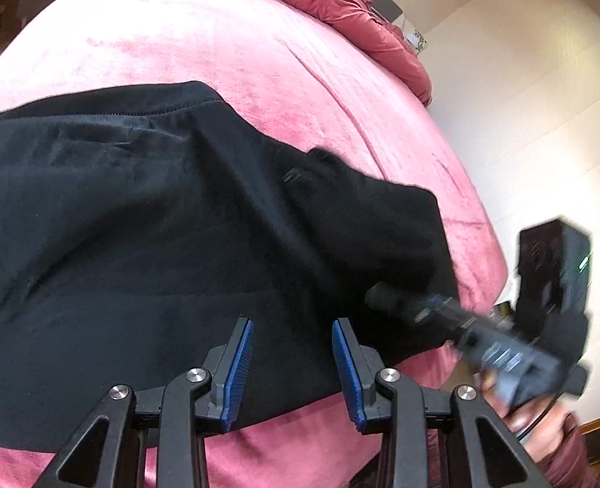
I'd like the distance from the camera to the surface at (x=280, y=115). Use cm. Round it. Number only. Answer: 29
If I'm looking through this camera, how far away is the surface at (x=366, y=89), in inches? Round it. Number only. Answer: 23
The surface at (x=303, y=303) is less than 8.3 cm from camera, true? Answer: nope
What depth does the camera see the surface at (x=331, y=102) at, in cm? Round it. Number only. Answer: 39
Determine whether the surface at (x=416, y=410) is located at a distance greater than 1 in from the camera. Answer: yep
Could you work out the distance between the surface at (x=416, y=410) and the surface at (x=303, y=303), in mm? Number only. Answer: 143
